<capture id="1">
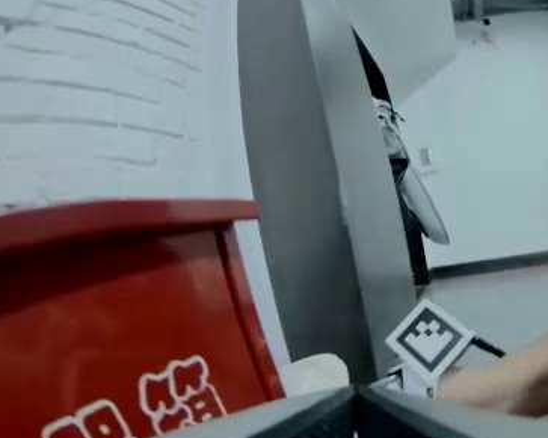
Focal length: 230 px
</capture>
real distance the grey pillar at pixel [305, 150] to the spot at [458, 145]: 107 inches
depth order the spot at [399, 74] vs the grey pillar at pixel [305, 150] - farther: The spot at [399, 74]
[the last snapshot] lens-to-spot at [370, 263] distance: 14 inches
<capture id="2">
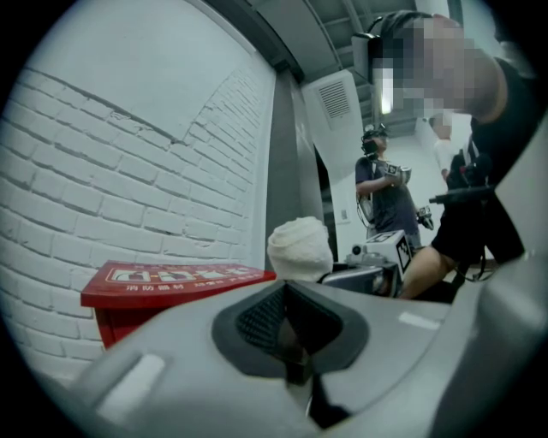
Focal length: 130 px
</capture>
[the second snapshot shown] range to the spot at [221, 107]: 19 inches
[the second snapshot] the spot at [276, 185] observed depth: 26 inches
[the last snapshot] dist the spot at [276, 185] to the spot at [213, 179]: 13 inches
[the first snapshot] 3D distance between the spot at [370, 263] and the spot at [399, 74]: 122 inches
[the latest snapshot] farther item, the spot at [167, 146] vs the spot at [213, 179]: The spot at [213, 179]
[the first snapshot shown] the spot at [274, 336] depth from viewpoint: 17 inches
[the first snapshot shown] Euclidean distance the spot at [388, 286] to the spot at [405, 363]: 10 inches
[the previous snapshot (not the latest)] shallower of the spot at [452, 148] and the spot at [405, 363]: The spot at [405, 363]
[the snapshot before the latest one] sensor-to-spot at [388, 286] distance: 16 inches
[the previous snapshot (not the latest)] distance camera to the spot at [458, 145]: 82 inches
